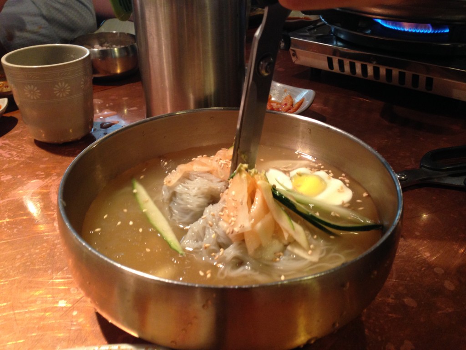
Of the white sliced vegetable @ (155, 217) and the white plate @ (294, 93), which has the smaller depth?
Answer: white sliced vegetable
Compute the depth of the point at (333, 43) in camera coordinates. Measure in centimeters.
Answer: 60.4
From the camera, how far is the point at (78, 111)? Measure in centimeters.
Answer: 50.1
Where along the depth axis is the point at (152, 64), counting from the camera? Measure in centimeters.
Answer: 46.5
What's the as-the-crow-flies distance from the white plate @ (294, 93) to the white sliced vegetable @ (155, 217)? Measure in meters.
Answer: 0.237
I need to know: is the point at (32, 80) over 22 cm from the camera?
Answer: yes
